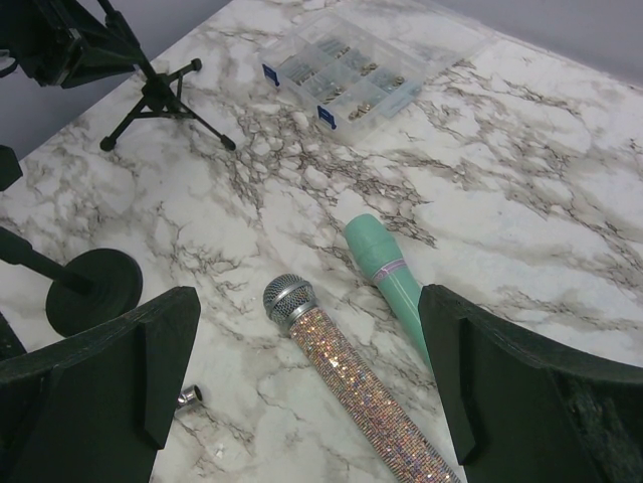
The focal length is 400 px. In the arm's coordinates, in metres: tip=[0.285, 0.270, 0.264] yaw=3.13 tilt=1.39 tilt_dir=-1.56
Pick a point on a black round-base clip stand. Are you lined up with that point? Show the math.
Black round-base clip stand: pixel (96, 287)
Spot straight below the gripper: (351, 391)
Error right in the picture ≈ -0.279 m
Error up in the picture ≈ 0.121 m
Picture right, in the arm's axes = (cos(yaw), sin(yaw)) = (cos(3.13), sin(3.13)) = (-1.000, 0.012)
Picture up, in the arm's axes = (-sin(yaw), cos(yaw)) = (-0.012, -1.000)
Move = error right × picture right + error up × picture up = -0.279 × (-1.000, 0.012) + 0.121 × (-0.012, -1.000) = (0.278, -0.124) m
Target = tip + move = (0.285, 0.270) + (0.278, -0.124) = (0.563, 0.146) m
Distance to move = √(0.278² + (-0.124)²) = 0.304 m
Lined up (within 0.02 m)? 0.304 ≥ 0.02, so no
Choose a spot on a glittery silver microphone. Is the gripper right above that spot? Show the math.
Glittery silver microphone: pixel (396, 438)
Spot straight below the gripper: (351, 391)
Error right in the picture ≈ 0.033 m
Error up in the picture ≈ -0.037 m
Picture right, in the arm's axes = (cos(yaw), sin(yaw)) = (cos(3.13), sin(3.13)) = (-1.000, 0.012)
Picture up, in the arm's axes = (-sin(yaw), cos(yaw)) = (-0.012, -1.000)
Move = error right × picture right + error up × picture up = 0.033 × (-1.000, 0.012) + (-0.037) × (-0.012, -1.000) = (-0.033, 0.037) m
Target = tip + move = (0.285, 0.270) + (-0.033, 0.037) = (0.252, 0.307) m
Distance to move = √((-0.033)² + 0.037²) = 0.050 m
Lined up (within 0.02 m)? 0.050 ≥ 0.02, so no
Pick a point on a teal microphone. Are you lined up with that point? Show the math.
Teal microphone: pixel (374, 247)
Spot straight below the gripper: (351, 391)
Error right in the picture ≈ 0.028 m
Error up in the picture ≈ 0.130 m
Picture right, in the arm's axes = (cos(yaw), sin(yaw)) = (cos(3.13), sin(3.13)) = (-1.000, 0.012)
Picture up, in the arm's axes = (-sin(yaw), cos(yaw)) = (-0.012, -1.000)
Move = error right × picture right + error up × picture up = 0.028 × (-1.000, 0.012) + 0.130 × (-0.012, -1.000) = (-0.030, -0.130) m
Target = tip + move = (0.285, 0.270) + (-0.030, -0.130) = (0.255, 0.140) m
Distance to move = √((-0.030)² + (-0.130)²) = 0.133 m
Lined up (within 0.02 m)? 0.133 ≥ 0.02, so no
